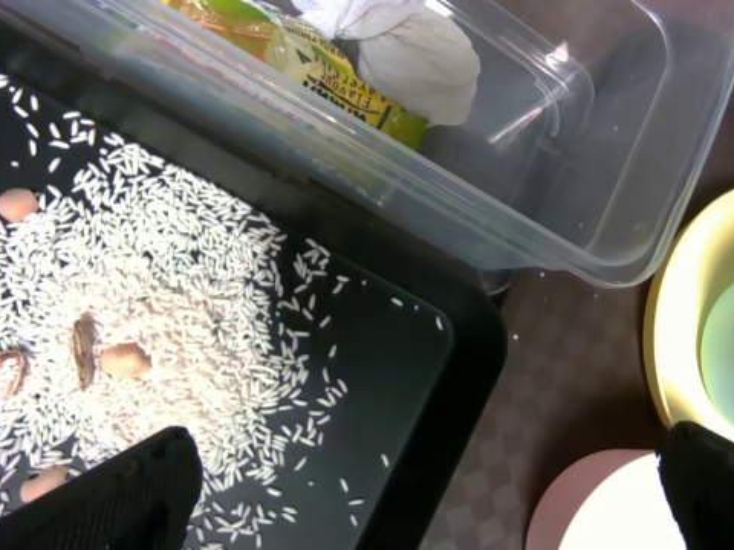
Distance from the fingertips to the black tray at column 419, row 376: 14 centimetres.
